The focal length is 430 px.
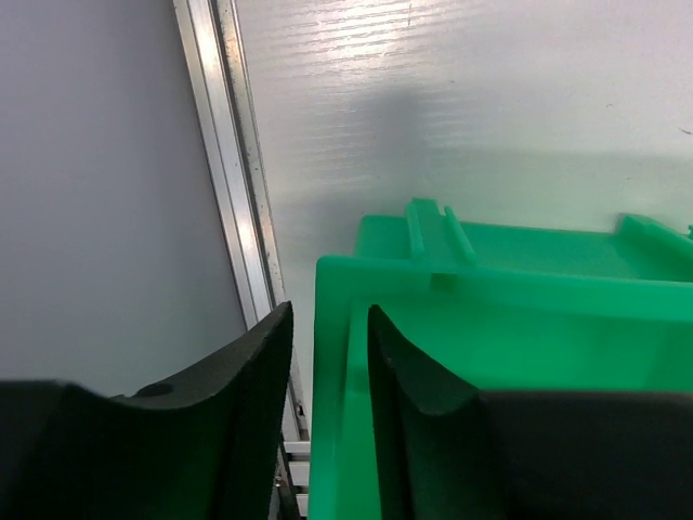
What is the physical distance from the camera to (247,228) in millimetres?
218

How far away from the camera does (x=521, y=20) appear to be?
156mm

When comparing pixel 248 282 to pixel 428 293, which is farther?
pixel 248 282

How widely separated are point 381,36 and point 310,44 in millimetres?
28

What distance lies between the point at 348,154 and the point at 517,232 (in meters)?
0.079

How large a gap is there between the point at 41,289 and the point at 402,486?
122 mm

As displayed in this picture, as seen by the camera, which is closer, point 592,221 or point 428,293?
point 428,293

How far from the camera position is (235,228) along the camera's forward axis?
22.0cm

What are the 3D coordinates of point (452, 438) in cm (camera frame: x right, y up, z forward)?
(1.1, -1.9, 4.5)

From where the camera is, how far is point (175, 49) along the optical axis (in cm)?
19.7

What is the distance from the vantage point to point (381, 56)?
0.165 meters

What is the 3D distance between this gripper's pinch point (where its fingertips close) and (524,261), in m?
0.072

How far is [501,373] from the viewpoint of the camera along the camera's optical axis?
0.205m

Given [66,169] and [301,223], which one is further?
[301,223]

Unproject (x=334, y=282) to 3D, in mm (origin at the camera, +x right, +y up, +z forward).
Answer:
(-3, -5, 116)

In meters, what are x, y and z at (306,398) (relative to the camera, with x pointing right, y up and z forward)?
(-0.021, -0.076, 0.238)

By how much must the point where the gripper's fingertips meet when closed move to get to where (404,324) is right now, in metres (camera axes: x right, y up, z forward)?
(0.033, -0.010, 0.042)

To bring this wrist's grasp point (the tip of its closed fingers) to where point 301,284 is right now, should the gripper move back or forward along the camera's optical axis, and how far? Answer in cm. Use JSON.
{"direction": "forward", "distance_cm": 5.8}

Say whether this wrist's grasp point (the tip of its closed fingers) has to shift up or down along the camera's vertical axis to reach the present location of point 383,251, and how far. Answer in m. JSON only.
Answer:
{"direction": "up", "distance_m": 0.022}

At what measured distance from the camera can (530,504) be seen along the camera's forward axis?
0.101 ft

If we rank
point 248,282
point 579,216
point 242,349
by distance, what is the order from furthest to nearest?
point 248,282
point 579,216
point 242,349

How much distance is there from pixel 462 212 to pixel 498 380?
8.5cm

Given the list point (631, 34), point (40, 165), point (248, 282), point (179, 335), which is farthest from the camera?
point (248, 282)

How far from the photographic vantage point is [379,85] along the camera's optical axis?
169 millimetres

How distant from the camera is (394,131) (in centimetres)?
17.6

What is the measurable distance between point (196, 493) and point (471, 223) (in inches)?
6.06

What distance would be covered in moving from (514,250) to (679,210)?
8.0 cm
